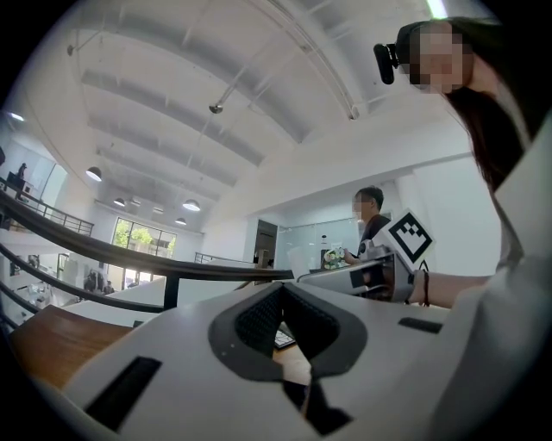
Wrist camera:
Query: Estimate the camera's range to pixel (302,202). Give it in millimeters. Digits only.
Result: 2400
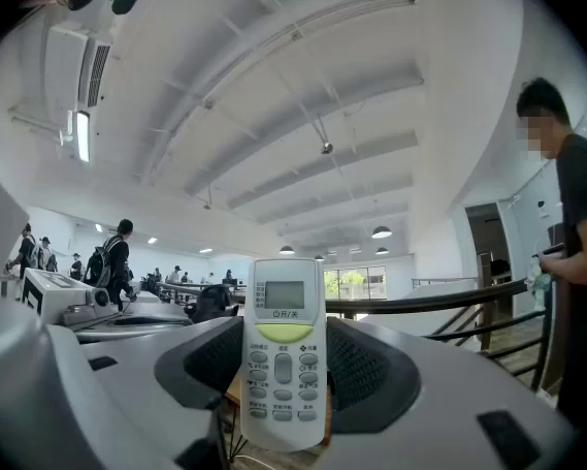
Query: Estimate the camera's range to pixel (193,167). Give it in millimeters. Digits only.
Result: 3130
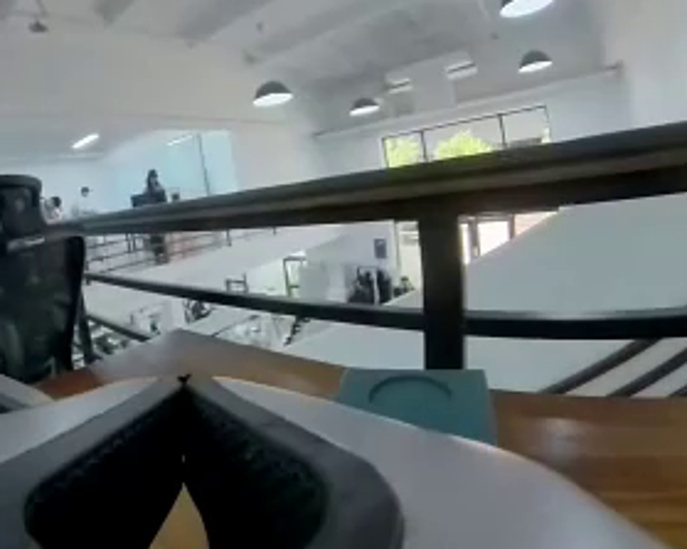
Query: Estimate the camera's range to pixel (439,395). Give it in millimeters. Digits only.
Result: 386
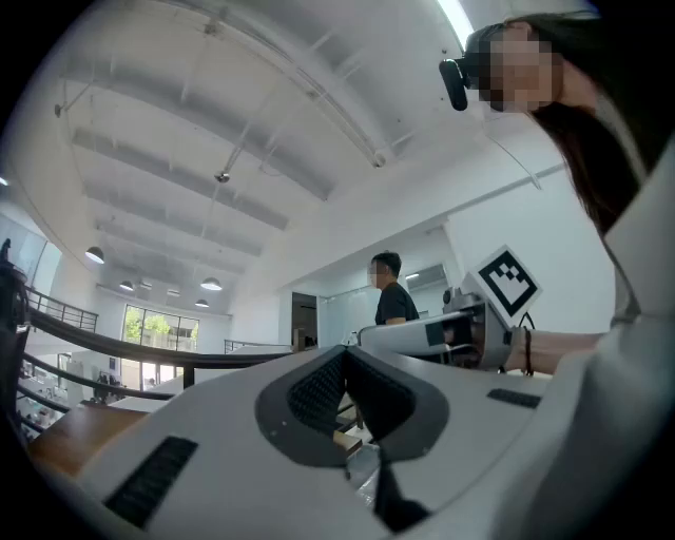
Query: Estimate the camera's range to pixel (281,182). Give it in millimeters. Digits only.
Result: 2735
